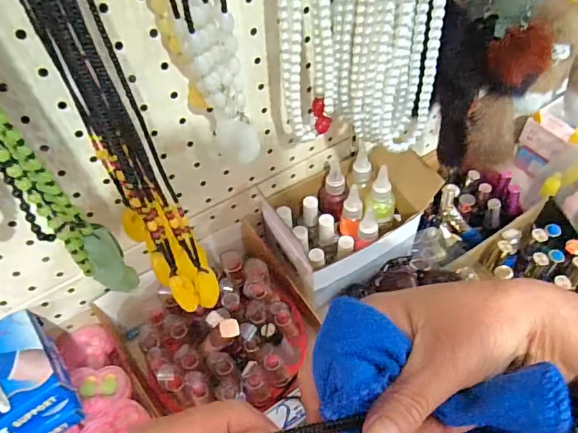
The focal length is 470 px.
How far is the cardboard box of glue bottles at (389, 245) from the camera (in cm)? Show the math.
Edge pixels: (285, 258), (435, 166)
True span ≈ 20.1 cm
Apparent span = √((435 - 285)² + (258 - 166)²) = 176 px
Depth = focal length · true span / apparent span = 470 · 20.1 / 176 = 53.7 cm
